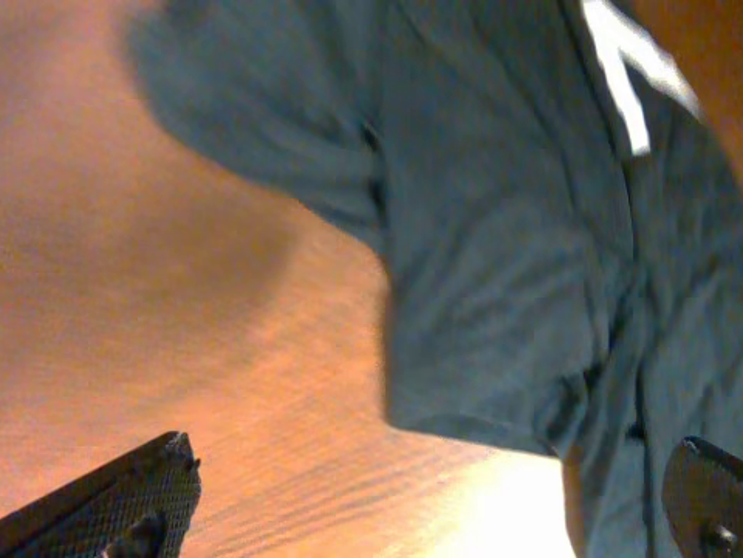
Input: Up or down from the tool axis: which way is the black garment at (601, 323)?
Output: down
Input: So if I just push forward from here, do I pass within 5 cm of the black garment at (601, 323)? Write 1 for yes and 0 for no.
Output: 0
